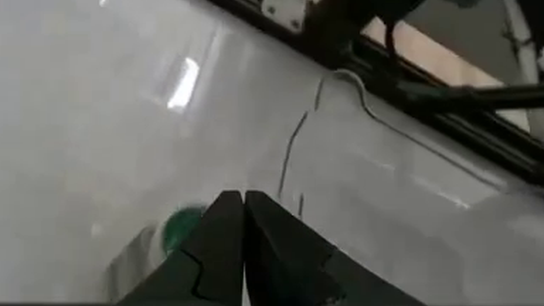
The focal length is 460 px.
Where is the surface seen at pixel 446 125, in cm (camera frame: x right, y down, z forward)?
(20.6, -3.4, 58.4)

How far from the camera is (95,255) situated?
300 mm

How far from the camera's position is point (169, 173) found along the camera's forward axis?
0.361 meters

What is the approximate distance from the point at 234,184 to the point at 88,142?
0.411 feet

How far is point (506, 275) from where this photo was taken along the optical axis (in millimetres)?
519

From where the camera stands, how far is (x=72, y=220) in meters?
0.303

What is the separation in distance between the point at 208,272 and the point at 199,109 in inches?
13.84

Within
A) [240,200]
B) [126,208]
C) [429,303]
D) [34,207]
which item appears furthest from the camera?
[429,303]

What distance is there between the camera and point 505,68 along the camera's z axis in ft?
8.708

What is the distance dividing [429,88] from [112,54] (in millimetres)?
361

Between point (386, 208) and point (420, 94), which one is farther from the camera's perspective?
point (420, 94)

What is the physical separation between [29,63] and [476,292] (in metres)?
0.462

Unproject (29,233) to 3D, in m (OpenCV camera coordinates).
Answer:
(-0.159, 0.053, 0.283)

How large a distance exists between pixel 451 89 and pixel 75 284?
448mm

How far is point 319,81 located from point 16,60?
0.311m

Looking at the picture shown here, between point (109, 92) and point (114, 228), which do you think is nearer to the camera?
point (114, 228)

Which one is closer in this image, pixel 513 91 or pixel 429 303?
pixel 429 303

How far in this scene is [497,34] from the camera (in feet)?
9.393

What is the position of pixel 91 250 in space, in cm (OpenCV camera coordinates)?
(-12.3, 6.6, 30.0)

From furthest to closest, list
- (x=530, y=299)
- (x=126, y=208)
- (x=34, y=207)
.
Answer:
1. (x=530, y=299)
2. (x=126, y=208)
3. (x=34, y=207)

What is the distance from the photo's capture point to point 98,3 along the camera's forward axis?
0.404 m

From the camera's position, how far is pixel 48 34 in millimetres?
360

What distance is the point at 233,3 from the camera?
491 mm
